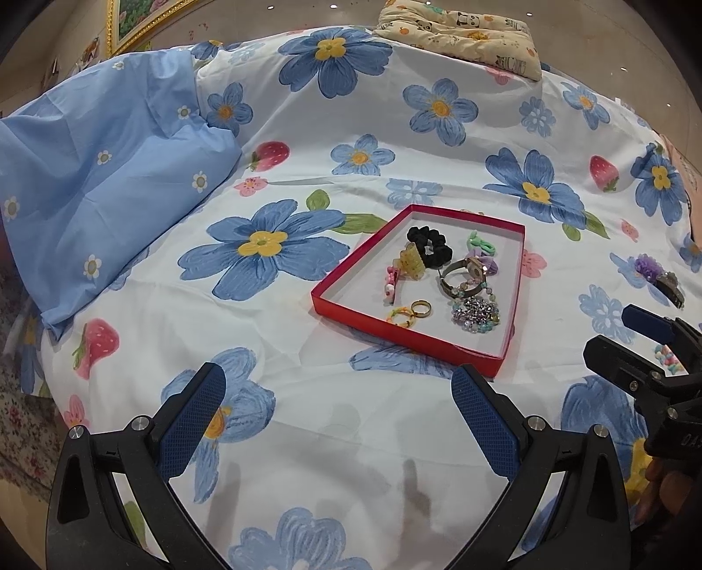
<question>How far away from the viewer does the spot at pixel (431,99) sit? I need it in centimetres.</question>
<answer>Approximately 48.7 cm.</answer>
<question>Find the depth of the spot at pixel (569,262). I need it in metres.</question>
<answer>0.315 m, roughly.</answer>
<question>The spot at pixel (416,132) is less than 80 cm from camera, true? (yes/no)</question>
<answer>yes</answer>
